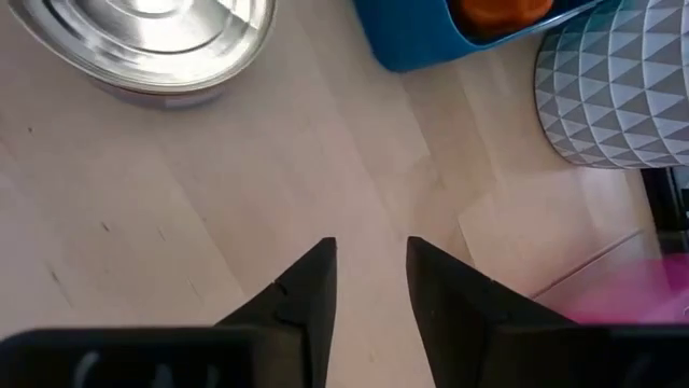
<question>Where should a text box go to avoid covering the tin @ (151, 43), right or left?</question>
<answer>right</answer>
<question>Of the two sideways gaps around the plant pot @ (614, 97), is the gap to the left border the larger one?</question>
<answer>yes</answer>
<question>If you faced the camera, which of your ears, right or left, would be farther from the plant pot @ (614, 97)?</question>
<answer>right</answer>
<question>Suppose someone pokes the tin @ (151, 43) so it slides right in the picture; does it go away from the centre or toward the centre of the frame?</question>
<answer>toward the centre</answer>
